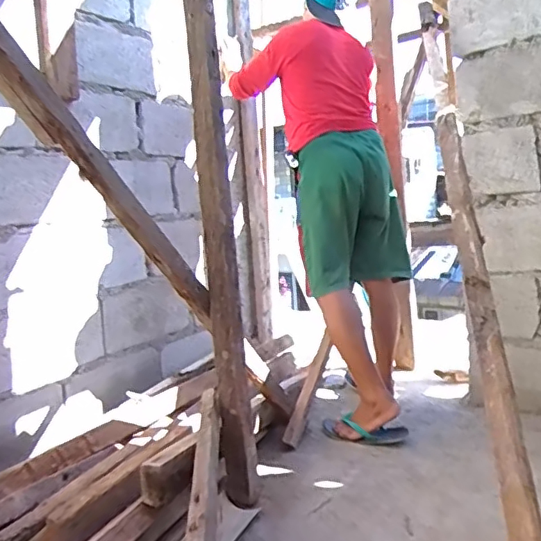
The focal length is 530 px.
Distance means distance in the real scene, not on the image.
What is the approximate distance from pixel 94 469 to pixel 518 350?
1287 millimetres

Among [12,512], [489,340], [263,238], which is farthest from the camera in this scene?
[263,238]

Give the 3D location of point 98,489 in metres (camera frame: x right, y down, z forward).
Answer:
(-0.364, 0.457, 1.169)

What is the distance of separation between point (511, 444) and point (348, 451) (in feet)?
3.063

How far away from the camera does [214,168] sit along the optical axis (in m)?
1.192

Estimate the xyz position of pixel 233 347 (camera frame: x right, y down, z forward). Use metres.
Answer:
(-0.088, 0.177, 1.271)

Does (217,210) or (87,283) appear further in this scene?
(87,283)

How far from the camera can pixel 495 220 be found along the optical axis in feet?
5.626

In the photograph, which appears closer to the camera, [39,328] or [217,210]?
[217,210]

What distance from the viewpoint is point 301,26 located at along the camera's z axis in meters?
1.805

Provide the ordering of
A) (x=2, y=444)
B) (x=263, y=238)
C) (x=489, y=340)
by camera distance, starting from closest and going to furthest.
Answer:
(x=489, y=340), (x=2, y=444), (x=263, y=238)

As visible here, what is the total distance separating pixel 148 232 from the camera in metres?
1.145

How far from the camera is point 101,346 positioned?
5.895 feet

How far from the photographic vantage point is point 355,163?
173.1cm

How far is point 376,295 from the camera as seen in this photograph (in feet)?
6.364

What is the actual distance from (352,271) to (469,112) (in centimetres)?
65.7

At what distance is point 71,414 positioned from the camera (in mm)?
1680

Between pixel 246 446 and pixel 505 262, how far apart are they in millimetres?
1000

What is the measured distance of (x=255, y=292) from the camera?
7.653ft

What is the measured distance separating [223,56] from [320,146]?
81.6 centimetres

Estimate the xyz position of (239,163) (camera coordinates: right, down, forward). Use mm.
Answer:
(-139, -485, 2356)

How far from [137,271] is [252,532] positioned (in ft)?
3.237
